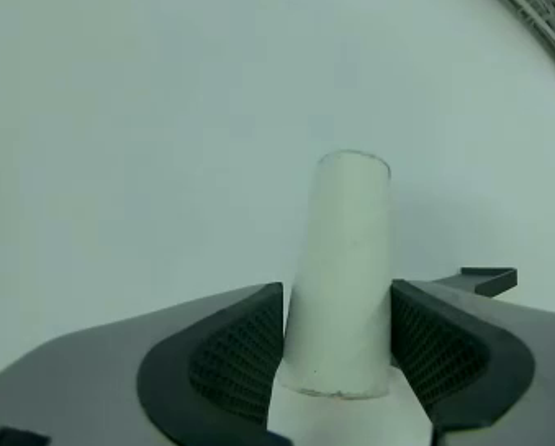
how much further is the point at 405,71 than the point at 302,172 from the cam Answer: About 2.6 in.
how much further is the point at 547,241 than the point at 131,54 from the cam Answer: About 9.0 in.
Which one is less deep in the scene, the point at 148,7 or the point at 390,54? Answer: the point at 148,7
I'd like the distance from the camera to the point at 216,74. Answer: Estimated at 10.3 in.
